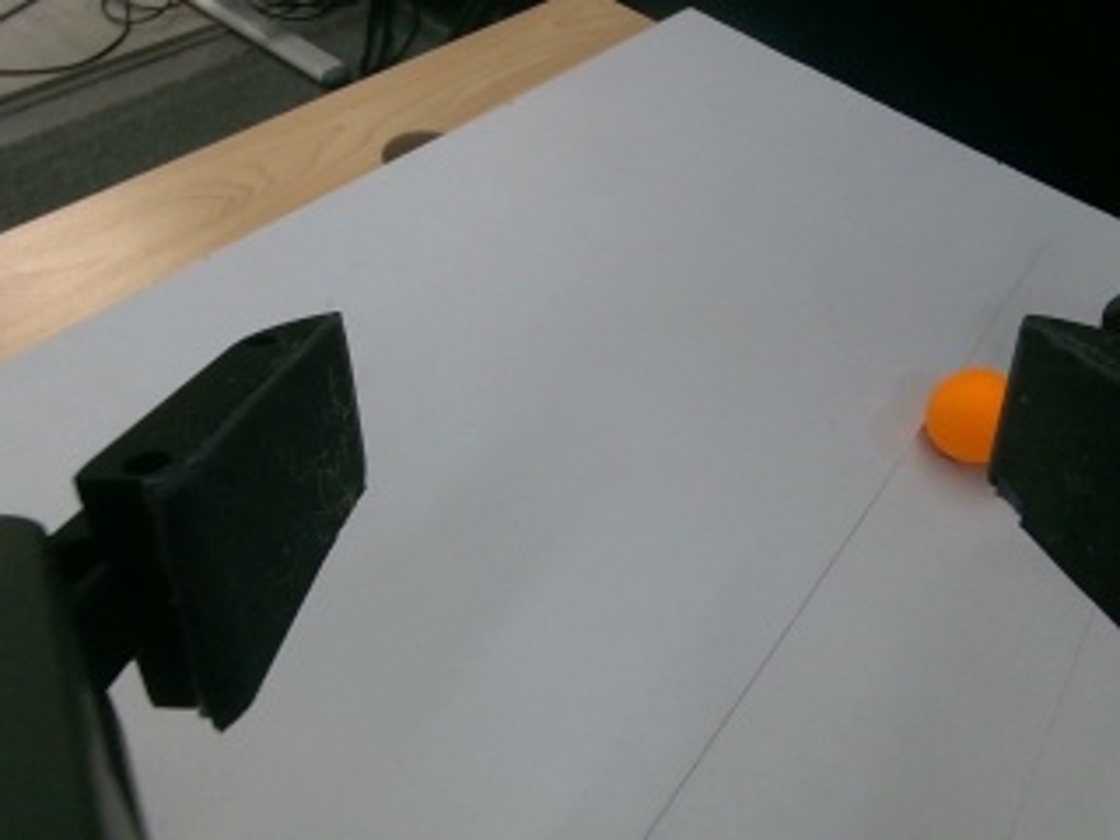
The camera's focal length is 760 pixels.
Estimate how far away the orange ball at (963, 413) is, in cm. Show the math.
True span ≈ 3.8 cm
Endpoints: (952, 456), (975, 368)
Span in pixels = √((975 − 952)² + (456 − 368)²) = 91 px
Depth = focal length × true span ÷ span in pixels = 760 × 3.8 ÷ 91 = 31.7 cm
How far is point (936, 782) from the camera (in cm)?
25.0
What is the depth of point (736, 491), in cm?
30.9
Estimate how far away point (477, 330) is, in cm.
33.9
